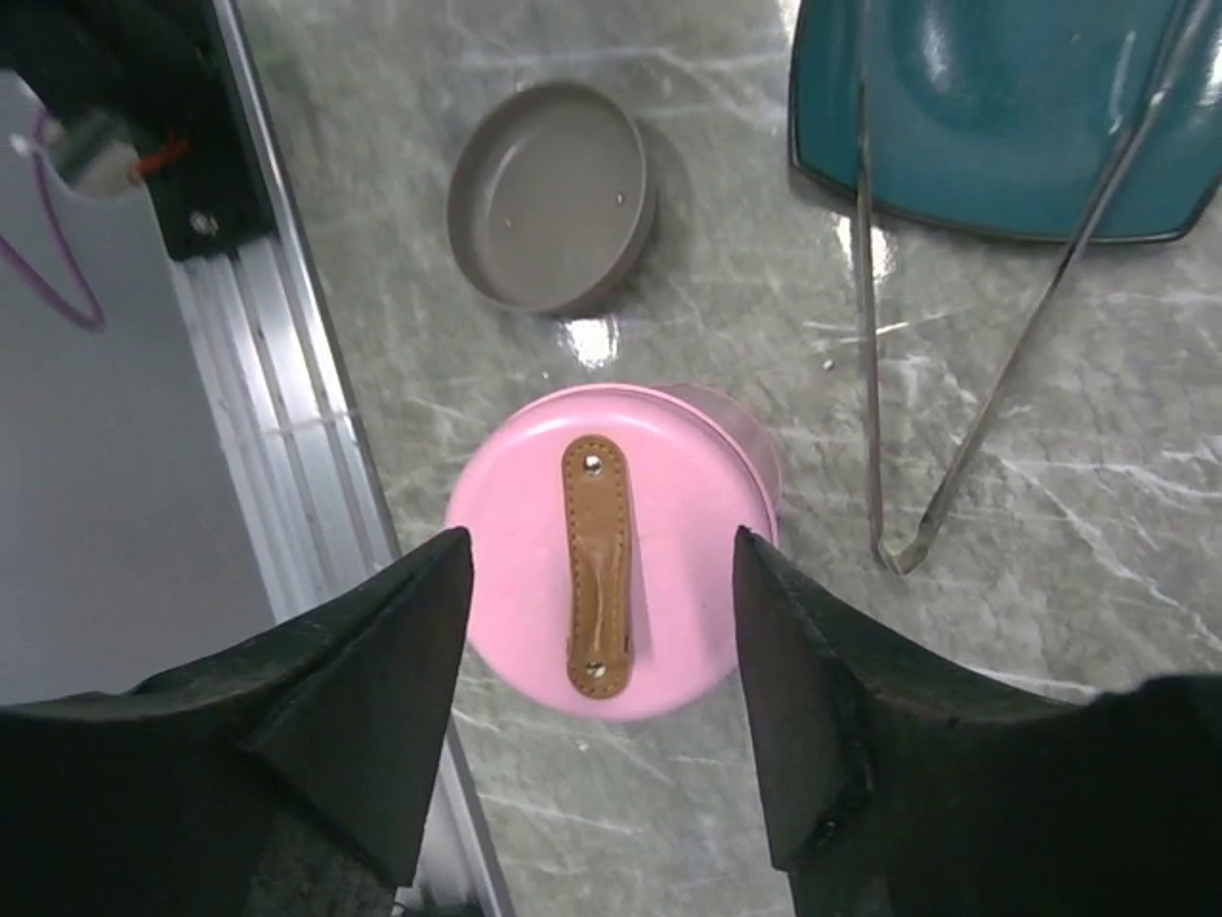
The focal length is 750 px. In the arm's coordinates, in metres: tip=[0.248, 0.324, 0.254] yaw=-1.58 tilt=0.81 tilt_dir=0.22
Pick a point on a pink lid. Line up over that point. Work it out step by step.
Pink lid: pixel (697, 488)
Going straight down, the gripper lands at: (671, 492)
Error right in the picture: about 0.007 m
Error up in the picture: about 0.001 m
Picture right, in the arm's axes = (cos(yaw), sin(yaw)) = (cos(-1.58), sin(-1.58)) = (-0.009, -1.000)
Picture up, in the arm's axes = (-sin(yaw), cos(yaw)) = (1.000, -0.009)
Move = error right * picture right + error up * picture up = 0.007 * (-0.009, -1.000) + 0.001 * (1.000, -0.009) = (0.001, -0.007) m
New position = tip + move = (0.248, 0.324) + (0.001, -0.007) = (0.249, 0.317) m
Distance to move = sqrt(0.001^2 + (-0.007)^2) = 0.007 m
Lined up before the move (within 0.02 m)? 0.007 < 0.02, so yes
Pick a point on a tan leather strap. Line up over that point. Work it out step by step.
Tan leather strap: pixel (592, 467)
Going straight down, the gripper lands at: (671, 492)
Error right in the picture: about -0.024 m
Error up in the picture: about 0.007 m
Picture right, in the arm's axes = (cos(yaw), sin(yaw)) = (cos(-1.58), sin(-1.58)) = (-0.009, -1.000)
Picture up, in the arm's axes = (-sin(yaw), cos(yaw)) = (1.000, -0.009)
Move = error right * picture right + error up * picture up = -0.024 * (-0.009, -1.000) + 0.007 * (1.000, -0.009) = (0.007, 0.024) m
New position = tip + move = (0.248, 0.324) + (0.007, 0.024) = (0.255, 0.348) m
Distance to move = sqrt(0.007^2 + 0.024^2) = 0.025 m
Lined up before the move (within 0.02 m)? 0.025 >= 0.02, so no
